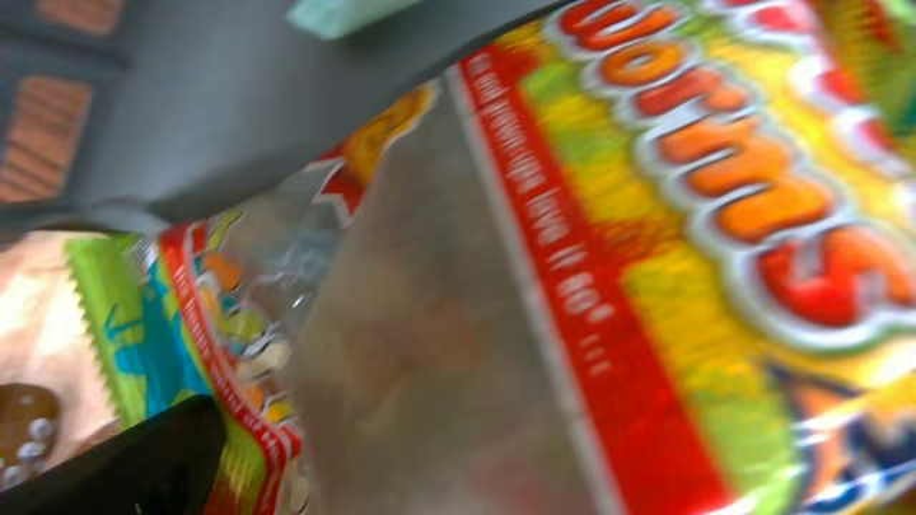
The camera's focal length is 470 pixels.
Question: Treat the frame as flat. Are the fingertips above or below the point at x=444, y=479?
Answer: Above.

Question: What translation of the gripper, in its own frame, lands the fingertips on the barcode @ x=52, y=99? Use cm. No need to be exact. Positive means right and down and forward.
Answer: [-7, -6, 1]

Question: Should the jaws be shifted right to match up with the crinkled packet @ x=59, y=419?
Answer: No.

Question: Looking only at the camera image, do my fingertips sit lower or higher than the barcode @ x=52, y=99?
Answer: Lower.

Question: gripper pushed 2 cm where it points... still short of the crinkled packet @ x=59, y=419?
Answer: No.

